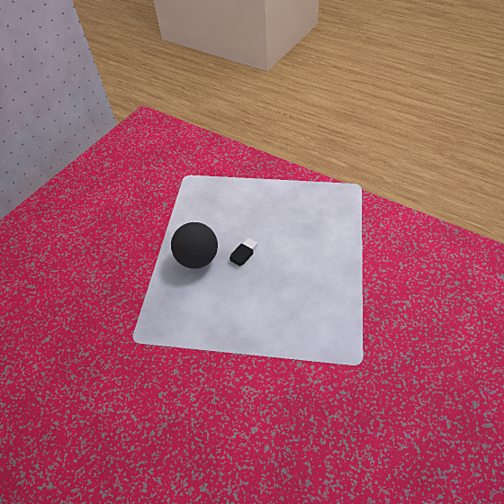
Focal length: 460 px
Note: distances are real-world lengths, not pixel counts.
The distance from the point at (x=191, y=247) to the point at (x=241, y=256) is 81 millimeters.
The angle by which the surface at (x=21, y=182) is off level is 90°.
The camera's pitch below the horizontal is 53°.
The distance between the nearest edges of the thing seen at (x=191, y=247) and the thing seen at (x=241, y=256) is 21 millimeters.
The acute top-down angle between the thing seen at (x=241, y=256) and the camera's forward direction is 41°.
